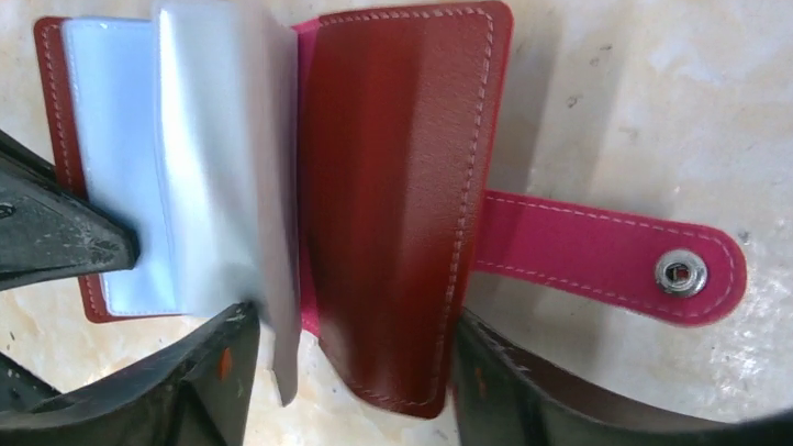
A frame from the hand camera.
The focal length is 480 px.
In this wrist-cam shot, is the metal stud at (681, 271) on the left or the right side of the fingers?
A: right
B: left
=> A: right
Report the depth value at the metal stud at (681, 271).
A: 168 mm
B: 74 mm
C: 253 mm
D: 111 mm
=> D: 111 mm
